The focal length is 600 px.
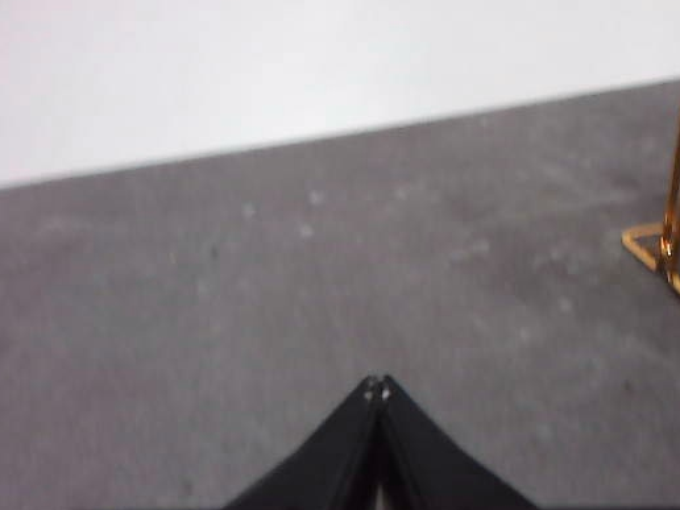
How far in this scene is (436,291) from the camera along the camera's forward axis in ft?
1.303

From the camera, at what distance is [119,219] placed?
578 millimetres

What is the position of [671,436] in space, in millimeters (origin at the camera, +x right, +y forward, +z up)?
(152, 265, -84)

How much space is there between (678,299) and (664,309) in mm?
14

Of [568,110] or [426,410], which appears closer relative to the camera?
[426,410]

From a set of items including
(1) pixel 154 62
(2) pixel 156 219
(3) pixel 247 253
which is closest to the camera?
(3) pixel 247 253

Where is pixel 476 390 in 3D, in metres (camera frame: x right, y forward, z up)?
(0.072, 0.310, -0.072)

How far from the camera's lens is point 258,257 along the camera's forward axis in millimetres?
474

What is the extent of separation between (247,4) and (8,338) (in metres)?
0.424

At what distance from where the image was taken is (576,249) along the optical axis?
0.421 m

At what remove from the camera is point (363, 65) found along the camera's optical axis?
707mm

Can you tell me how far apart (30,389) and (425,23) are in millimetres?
554

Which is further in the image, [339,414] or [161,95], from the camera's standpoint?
[161,95]

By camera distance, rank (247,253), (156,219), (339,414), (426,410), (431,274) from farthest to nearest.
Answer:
(156,219) > (247,253) > (431,274) > (426,410) > (339,414)

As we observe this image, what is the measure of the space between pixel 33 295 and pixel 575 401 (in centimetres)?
39.1

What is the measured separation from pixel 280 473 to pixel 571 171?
0.516m

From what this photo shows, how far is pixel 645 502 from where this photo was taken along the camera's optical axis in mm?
238

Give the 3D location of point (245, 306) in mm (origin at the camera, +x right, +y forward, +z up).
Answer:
(-64, 414, -35)

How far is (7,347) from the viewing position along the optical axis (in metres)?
0.410

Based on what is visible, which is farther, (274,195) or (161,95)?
(161,95)

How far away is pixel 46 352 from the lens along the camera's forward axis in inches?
15.62

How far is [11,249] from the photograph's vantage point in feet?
1.792

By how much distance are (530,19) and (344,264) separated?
1.463 feet
